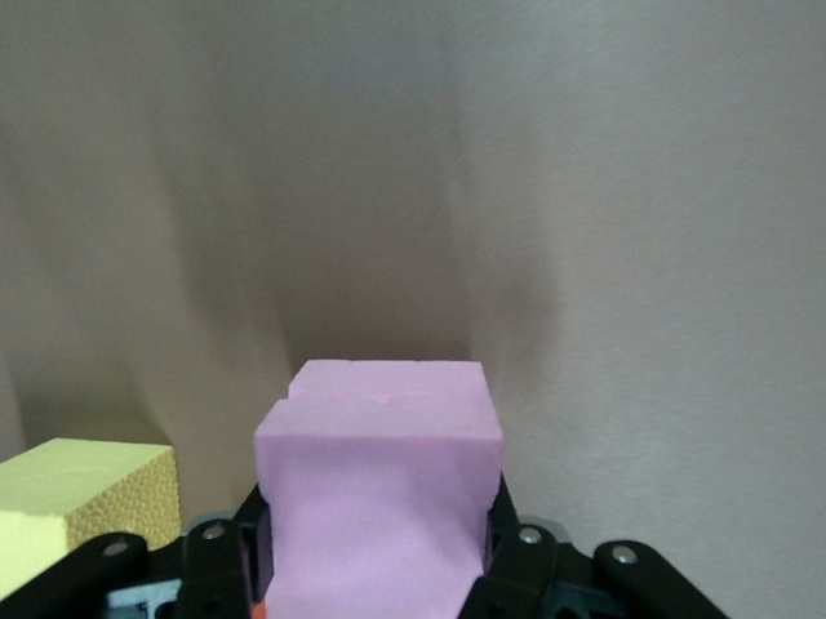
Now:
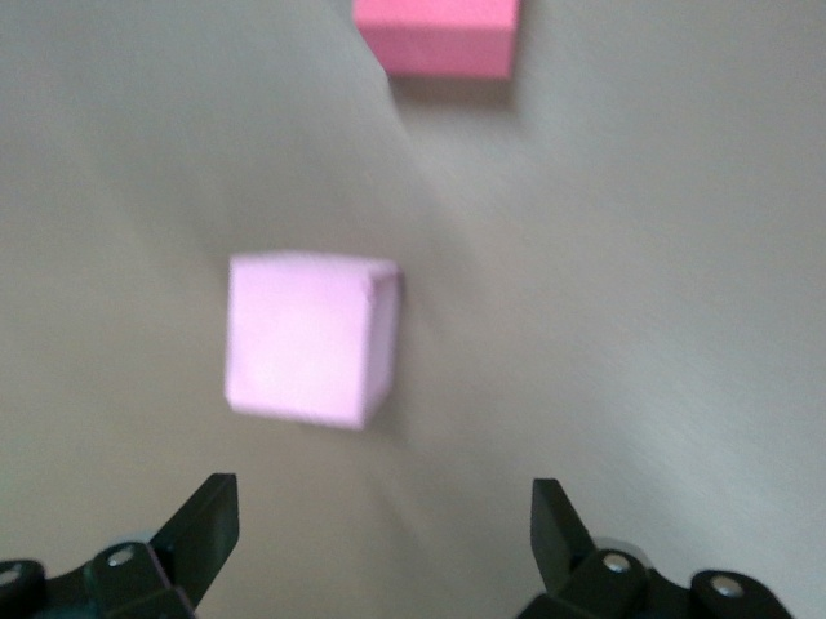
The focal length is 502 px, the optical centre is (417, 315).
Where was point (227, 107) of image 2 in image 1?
out of view
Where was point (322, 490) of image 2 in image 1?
out of view
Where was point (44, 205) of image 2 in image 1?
out of view
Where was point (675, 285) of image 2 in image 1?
out of view
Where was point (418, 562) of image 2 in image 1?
out of view
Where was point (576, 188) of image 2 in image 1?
out of view
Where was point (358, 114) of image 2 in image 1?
out of view
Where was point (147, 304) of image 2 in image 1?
out of view
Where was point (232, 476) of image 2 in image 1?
on the gripper
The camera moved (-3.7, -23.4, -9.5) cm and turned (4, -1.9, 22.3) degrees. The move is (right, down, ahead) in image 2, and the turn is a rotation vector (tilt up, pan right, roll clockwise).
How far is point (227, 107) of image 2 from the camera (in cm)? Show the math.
Same point in image 1: out of view, so can't triangulate
Estimated depth: about 25.5 cm
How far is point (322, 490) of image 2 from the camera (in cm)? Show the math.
Same point in image 1: out of view, so can't triangulate
Estimated depth: about 28.1 cm
